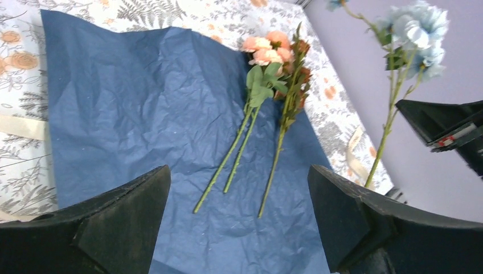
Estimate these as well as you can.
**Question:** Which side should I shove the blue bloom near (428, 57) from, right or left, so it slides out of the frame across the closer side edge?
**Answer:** left

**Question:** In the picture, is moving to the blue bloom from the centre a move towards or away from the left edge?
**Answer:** away from

